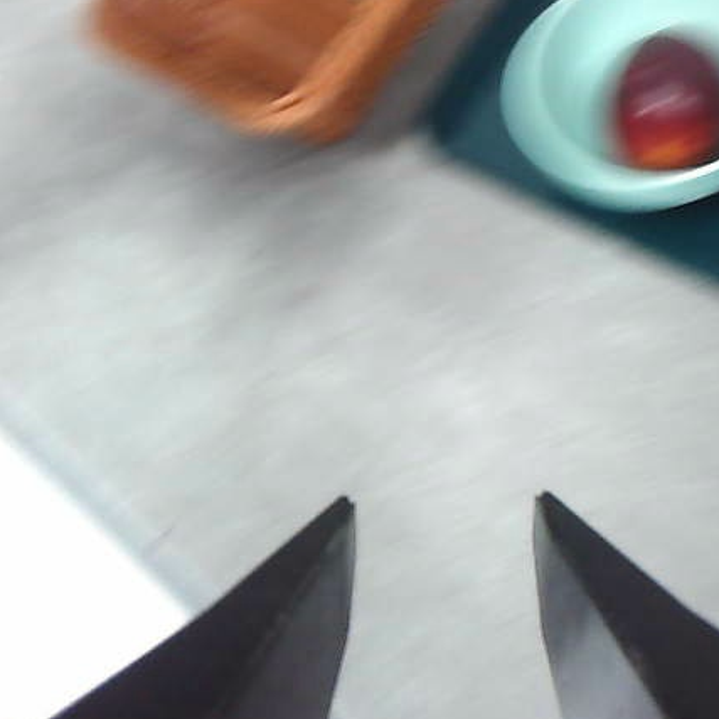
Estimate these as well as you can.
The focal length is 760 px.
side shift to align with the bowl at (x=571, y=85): Right 63 millimeters
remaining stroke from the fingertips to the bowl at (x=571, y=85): 286 millimeters
